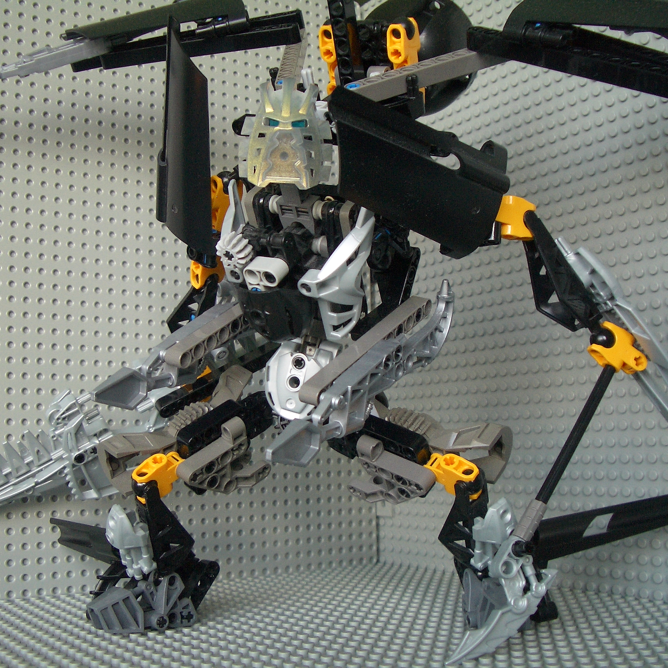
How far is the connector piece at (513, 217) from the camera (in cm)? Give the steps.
Edges: (513, 195), (513, 239)
Physical size ~ 1.7 cm
Size in the image = 239 - 195 = 44 px
Focal length ~ 900 px
Distance from the camera = focal length * physical size / size in the image = 900 * 1.7 / 44 = 34.8 cm
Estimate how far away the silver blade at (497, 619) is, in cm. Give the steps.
Edges: (445, 664), (551, 583)
Physical size ~ 4.7 cm
Size in the image = sqrt((551 - 445)**2 + (664 - 583)**2) = 133 px
Distance from the camera = focal length * physical size / size in the image = 900 * 4.7 / 133 = 31.8 cm
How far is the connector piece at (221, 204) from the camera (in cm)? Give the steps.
Edges: (217, 175), (218, 232)
Physical size ~ 2.5 cm
Size in the image = sqrt((218 - 217)**2 + (232 - 175)**2) = 57 px
Distance from the camera = focal length * physical size / size in the image = 900 * 2.5 / 57 = 39.5 cm
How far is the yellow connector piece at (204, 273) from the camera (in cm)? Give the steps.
Edges: (189, 273), (225, 273)
Physical size ~ 1.6 cm
Size in the image = 225 - 189 = 36 px
Distance from the camera = focal length * physical size / size in the image = 900 * 1.6 / 36 = 40.0 cm
